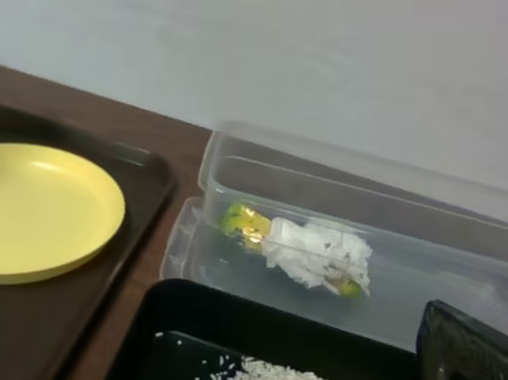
Measured left/right from the fingertips, the pale yellow plate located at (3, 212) sits 16.6 cm left.
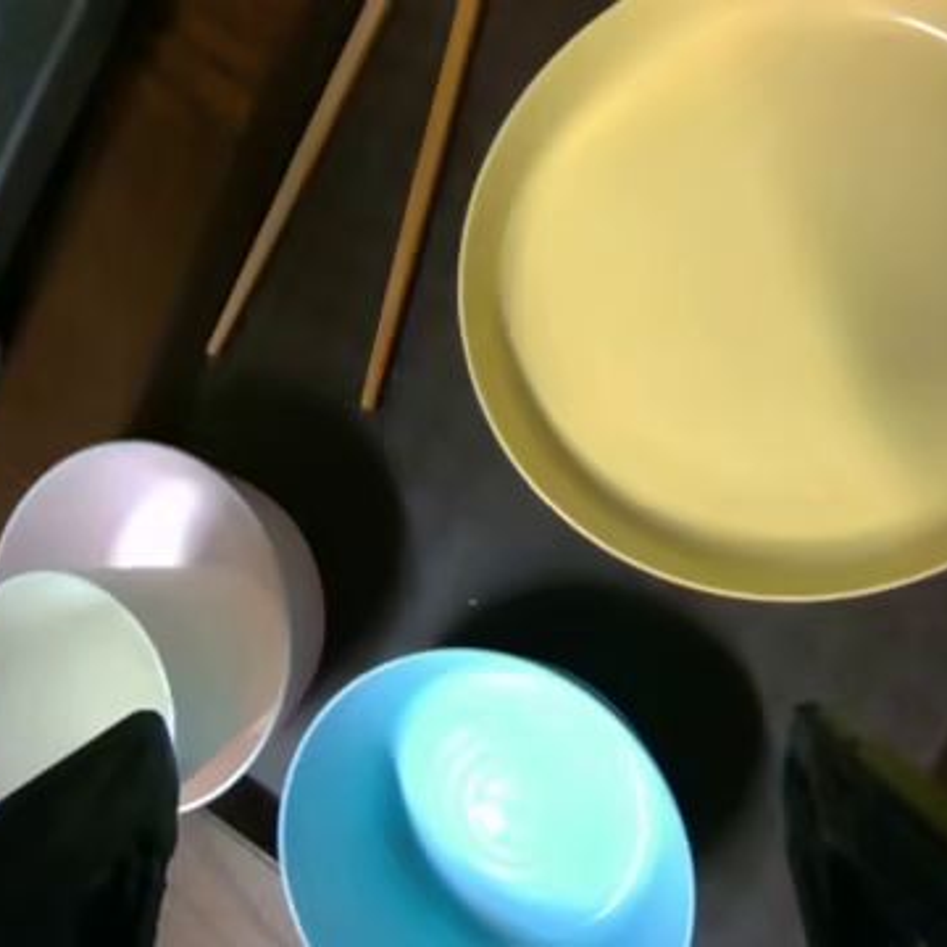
Measured left/right from the fingertips, the pale yellow plate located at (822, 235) sits 10.4 cm right.
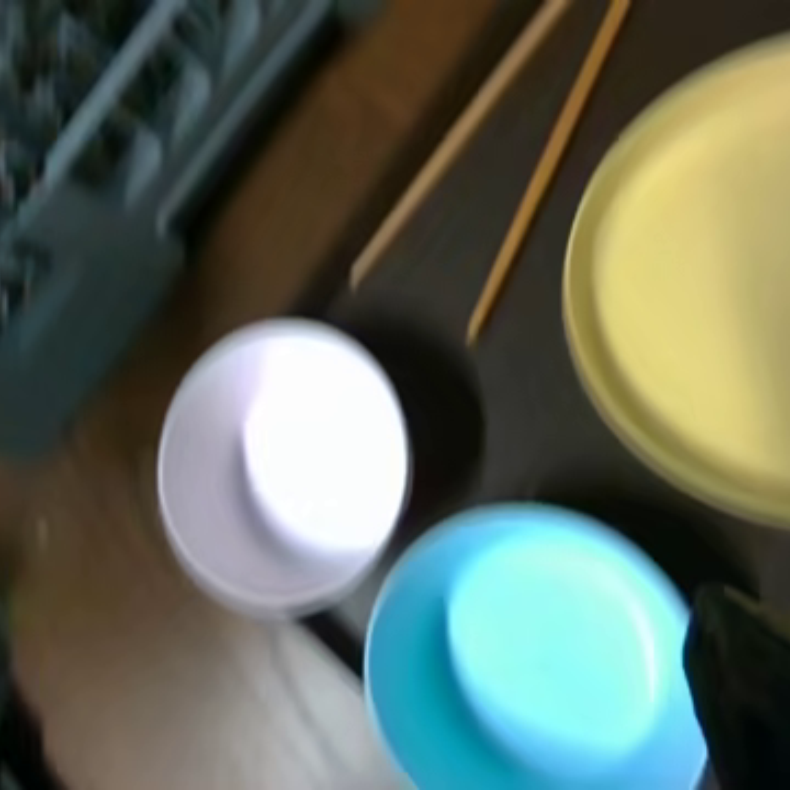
Measured left/right from the fingertips, the thin wooden chopstick located at (569, 117) sits 10.6 cm right.
